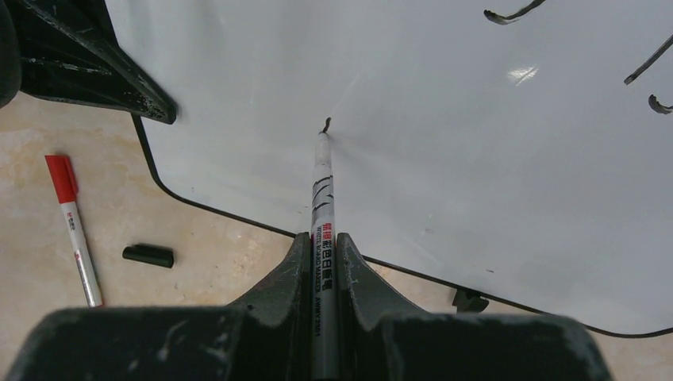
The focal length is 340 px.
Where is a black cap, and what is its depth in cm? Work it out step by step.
Pixel: (150, 254)
Opposite edges: (125, 248), (173, 259)
Span in the image = √((173 − 125)² + (259 − 248)²) = 49 px
Real span ≈ 4.3 cm
Depth = focal length × real span / span in the image = 340 × 4.3 / 49 = 29.8 cm
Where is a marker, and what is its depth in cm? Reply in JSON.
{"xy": [59, 166], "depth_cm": 28.6}
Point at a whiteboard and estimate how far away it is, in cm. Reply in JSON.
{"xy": [503, 148], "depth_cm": 16.8}
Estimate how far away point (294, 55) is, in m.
0.158
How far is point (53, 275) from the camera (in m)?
0.301
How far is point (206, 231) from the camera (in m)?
0.301
